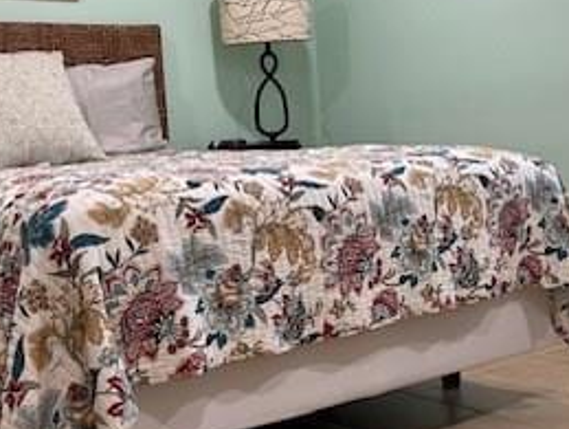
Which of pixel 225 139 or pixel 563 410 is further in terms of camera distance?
pixel 225 139

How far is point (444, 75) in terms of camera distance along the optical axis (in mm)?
4338

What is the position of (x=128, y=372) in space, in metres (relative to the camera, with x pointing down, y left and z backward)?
(0.29, 0.29, -1.98)

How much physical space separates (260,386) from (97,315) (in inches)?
19.7

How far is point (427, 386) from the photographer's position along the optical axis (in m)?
3.23

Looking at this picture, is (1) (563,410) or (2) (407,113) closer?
(1) (563,410)

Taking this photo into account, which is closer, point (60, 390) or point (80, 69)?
point (60, 390)

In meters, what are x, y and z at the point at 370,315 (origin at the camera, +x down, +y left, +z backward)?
(0.23, -0.20, -2.37)

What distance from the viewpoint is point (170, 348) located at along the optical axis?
6.65 ft

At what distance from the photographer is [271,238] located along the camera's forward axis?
7.26ft

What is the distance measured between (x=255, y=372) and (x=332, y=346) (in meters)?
0.22

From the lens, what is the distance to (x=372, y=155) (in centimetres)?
268

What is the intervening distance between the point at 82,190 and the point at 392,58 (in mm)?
2765

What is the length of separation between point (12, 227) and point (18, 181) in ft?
1.09

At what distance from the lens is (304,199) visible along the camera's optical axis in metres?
2.28

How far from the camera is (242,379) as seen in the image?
2.23 meters

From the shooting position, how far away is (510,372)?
10.9 ft

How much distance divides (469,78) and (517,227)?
1.65 metres

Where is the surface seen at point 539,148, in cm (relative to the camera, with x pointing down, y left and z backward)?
(-26, -99, -399)

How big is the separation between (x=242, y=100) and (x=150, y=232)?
2886 mm

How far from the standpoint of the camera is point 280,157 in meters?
2.72

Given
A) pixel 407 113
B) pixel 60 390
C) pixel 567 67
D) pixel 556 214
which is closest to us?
pixel 60 390

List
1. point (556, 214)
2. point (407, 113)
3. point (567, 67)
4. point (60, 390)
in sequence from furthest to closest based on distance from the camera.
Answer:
1. point (407, 113)
2. point (567, 67)
3. point (556, 214)
4. point (60, 390)
